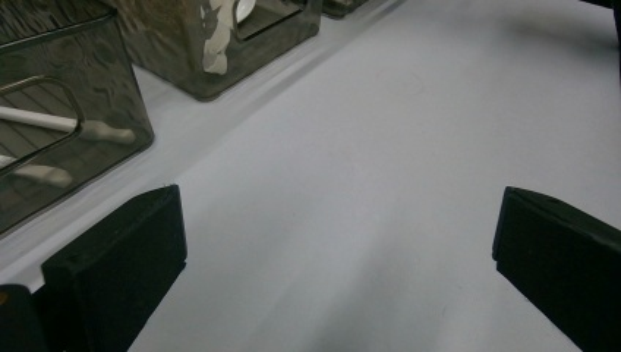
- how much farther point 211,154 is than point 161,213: 0.117 m
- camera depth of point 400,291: 0.149 m
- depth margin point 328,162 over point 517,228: 0.122 m
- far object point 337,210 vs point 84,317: Point 337,210
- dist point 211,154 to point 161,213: 0.121 m
